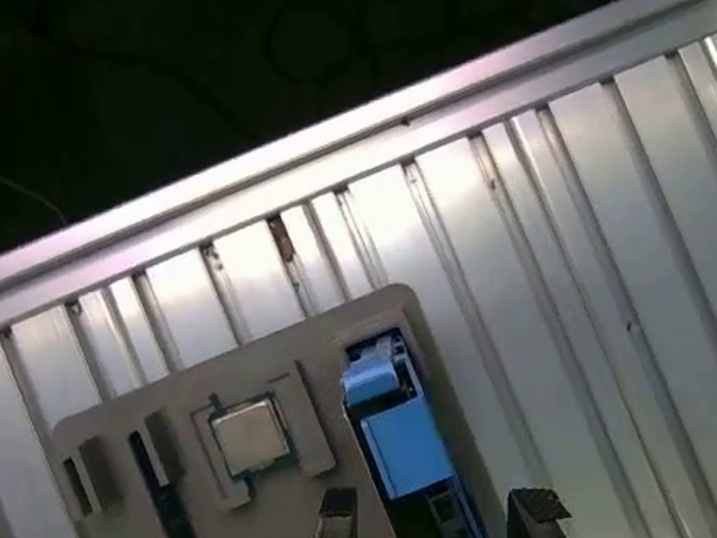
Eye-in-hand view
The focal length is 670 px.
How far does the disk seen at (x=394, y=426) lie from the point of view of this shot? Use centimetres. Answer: Around 20.5cm.
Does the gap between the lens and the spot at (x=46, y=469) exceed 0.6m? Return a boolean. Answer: False
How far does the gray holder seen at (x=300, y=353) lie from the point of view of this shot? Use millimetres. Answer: About 358mm from the camera.
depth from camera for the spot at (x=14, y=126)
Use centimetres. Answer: Somewhere near 123.9cm.
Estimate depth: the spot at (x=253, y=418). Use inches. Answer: Close to 13.6in.
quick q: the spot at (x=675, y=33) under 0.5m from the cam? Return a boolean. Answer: True
